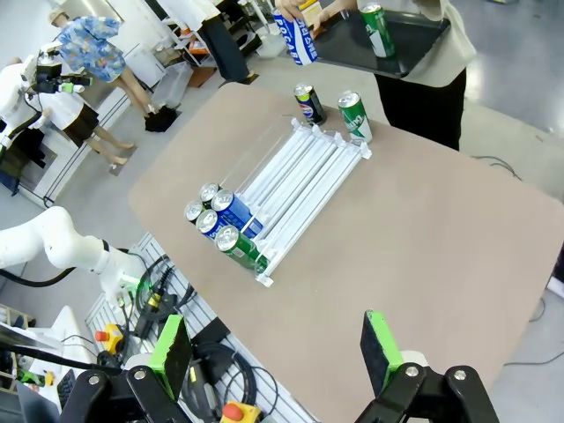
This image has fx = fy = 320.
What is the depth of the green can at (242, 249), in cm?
62.8
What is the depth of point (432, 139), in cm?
101.2
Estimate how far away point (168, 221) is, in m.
0.91
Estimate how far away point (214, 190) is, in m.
0.69
